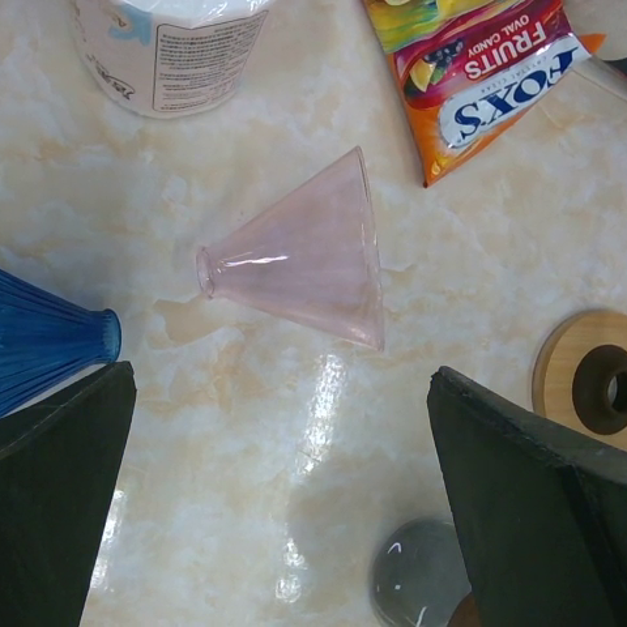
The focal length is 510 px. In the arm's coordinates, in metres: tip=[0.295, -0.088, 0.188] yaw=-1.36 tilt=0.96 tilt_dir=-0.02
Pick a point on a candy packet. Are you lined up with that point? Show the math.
Candy packet: pixel (472, 62)
Spot straight below the gripper: (197, 359)
Gap right in the picture ≈ 0.157 m
Gap up in the picture ≈ 0.179 m
Picture right, in the arm's axes = (cos(yaw), sin(yaw)) = (cos(-1.36), sin(-1.36)) = (0.209, -0.978)
Picture up, in the arm's axes = (-sin(yaw), cos(yaw)) = (0.978, 0.209)
Move = gap right * picture right + gap up * picture up = 0.157 * (0.209, -0.978) + 0.179 * (0.978, 0.209) = (0.208, -0.116) m
New position = tip + move = (0.295, -0.088) + (0.208, -0.116) = (0.503, -0.204) m
Distance to move = sqrt(0.208^2 + (-0.116)^2) = 0.238 m
Lined up (within 0.02 m)? 0.238 >= 0.02, so no
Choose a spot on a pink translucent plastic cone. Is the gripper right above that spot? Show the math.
Pink translucent plastic cone: pixel (301, 264)
Spot straight below the gripper: (197, 359)
Gap right in the picture ≈ 0.066 m
Gap up in the picture ≈ 0.061 m
Picture right, in the arm's axes = (cos(yaw), sin(yaw)) = (cos(-1.36), sin(-1.36)) = (0.209, -0.978)
Picture up, in the arm's axes = (-sin(yaw), cos(yaw)) = (0.978, 0.209)
Move = gap right * picture right + gap up * picture up = 0.066 * (0.209, -0.978) + 0.061 * (0.978, 0.209) = (0.073, -0.052) m
New position = tip + move = (0.295, -0.088) + (0.073, -0.052) = (0.368, -0.140) m
Distance to move = sqrt(0.073^2 + (-0.052)^2) = 0.090 m
Lined up (within 0.02 m)? 0.090 >= 0.02, so no
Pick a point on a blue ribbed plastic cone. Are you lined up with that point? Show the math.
Blue ribbed plastic cone: pixel (11, 338)
Spot straight below the gripper: (197, 359)
Gap right in the picture ≈ -0.093 m
Gap up in the picture ≈ 0.013 m
Picture right, in the arm's axes = (cos(yaw), sin(yaw)) = (cos(-1.36), sin(-1.36)) = (0.209, -0.978)
Picture up, in the arm's axes = (-sin(yaw), cos(yaw)) = (0.978, 0.209)
Move = gap right * picture right + gap up * picture up = -0.093 * (0.209, -0.978) + 0.013 * (0.978, 0.209) = (-0.007, 0.094) m
New position = tip + move = (0.295, -0.088) + (-0.007, 0.094) = (0.288, 0.006) m
Distance to move = sqrt((-0.007)^2 + 0.094^2) = 0.094 m
Lined up (within 0.02 m)? 0.094 >= 0.02, so no
